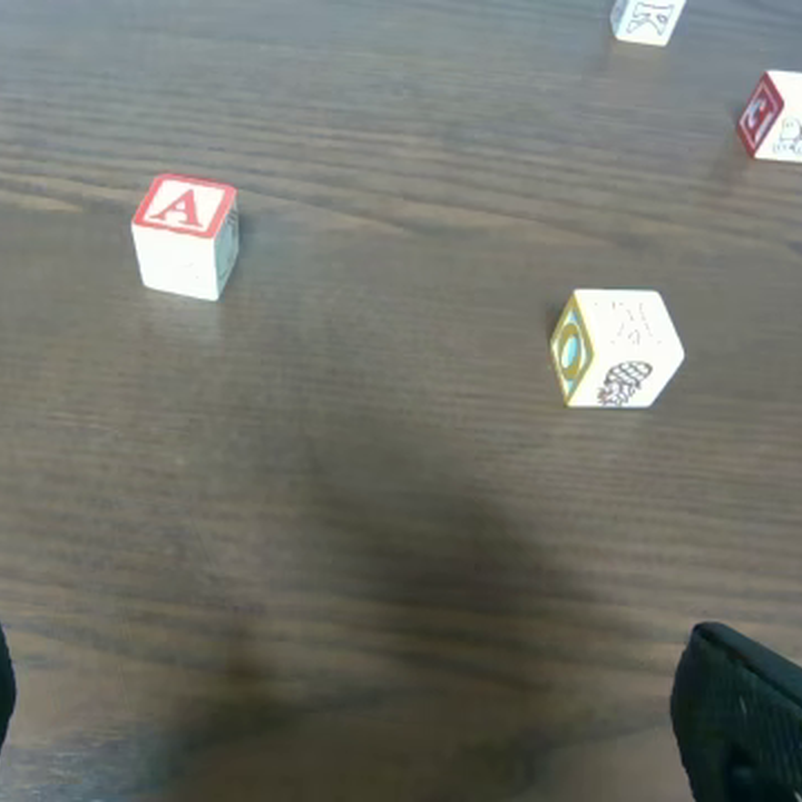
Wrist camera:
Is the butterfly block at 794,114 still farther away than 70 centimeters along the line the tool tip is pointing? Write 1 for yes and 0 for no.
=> 0
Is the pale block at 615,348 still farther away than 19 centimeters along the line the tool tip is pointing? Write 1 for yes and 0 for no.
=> 0
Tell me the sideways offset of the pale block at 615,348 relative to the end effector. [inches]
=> Right 3.5 inches
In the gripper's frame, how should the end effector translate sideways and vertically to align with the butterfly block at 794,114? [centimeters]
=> Right 20.8 centimeters / up 4.6 centimeters
